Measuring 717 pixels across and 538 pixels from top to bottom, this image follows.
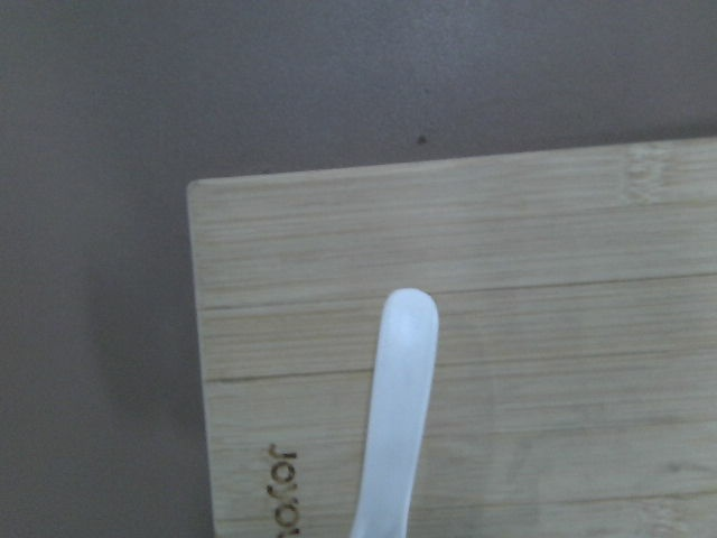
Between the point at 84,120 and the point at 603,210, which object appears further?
the point at 84,120

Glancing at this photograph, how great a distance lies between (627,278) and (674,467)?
61 millimetres

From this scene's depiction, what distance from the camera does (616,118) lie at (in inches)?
6.86

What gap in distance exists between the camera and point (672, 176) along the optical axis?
15.8 cm

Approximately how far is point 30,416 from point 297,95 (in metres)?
0.146

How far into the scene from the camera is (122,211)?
0.180 meters

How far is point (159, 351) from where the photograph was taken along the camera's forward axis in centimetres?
18.0

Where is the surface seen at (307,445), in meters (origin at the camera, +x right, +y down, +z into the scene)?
(-0.017, 0.056, 0.163)

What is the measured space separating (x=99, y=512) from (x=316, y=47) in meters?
0.179

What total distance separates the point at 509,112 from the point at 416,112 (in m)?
0.031

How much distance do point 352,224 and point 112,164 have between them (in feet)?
0.290

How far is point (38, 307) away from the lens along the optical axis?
0.181 m

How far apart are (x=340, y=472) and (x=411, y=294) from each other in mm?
61

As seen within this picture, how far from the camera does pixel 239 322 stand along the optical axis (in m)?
0.164

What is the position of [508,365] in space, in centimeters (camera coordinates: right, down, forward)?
(4.6, 3.1, 16.1)

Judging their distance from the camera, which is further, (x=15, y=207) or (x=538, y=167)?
(x=15, y=207)

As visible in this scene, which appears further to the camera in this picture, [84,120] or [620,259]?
[84,120]

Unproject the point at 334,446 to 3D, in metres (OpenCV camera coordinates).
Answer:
(-0.008, 0.056, 0.163)

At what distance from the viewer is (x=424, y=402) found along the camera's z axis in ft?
0.507

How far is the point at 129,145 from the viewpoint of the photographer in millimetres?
180

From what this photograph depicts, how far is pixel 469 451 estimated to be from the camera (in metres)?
0.162
